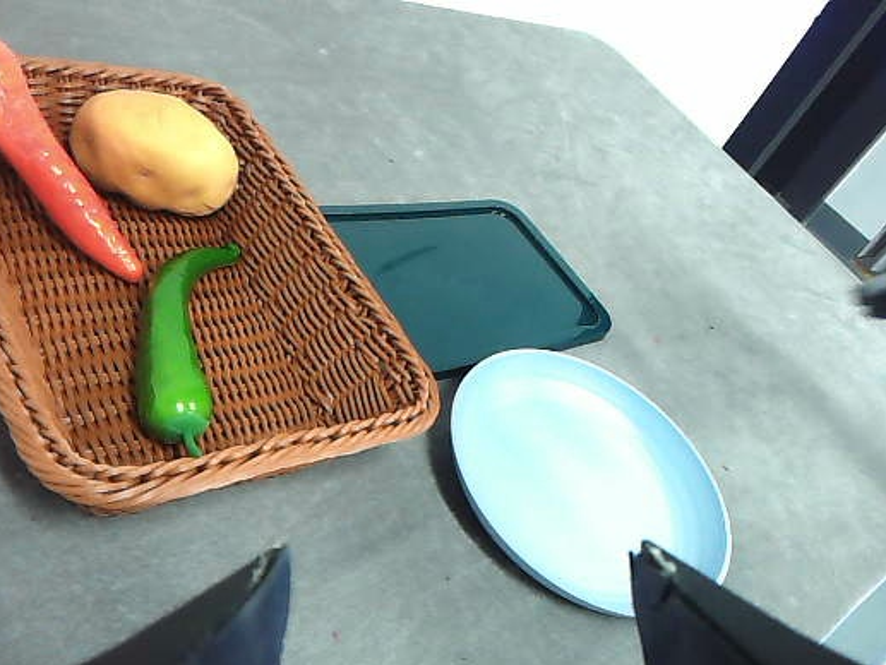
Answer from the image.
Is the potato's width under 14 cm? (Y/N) Y.
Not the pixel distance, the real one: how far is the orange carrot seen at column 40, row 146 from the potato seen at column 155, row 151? 5.8 cm.
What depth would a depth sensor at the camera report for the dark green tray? 59.4 cm.
